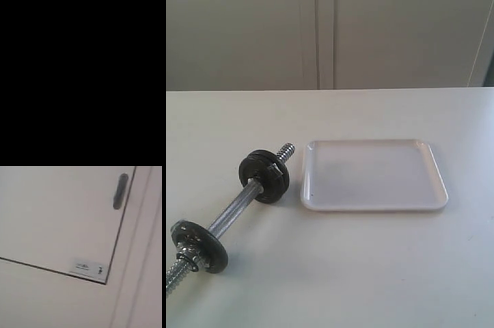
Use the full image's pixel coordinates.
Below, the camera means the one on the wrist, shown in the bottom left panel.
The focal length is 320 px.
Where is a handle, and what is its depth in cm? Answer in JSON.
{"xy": [120, 191], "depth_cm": 97.2}
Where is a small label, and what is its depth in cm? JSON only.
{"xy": [89, 268], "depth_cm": 102.3}
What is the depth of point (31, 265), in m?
1.05
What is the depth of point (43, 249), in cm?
106.6
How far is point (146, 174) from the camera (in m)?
0.96
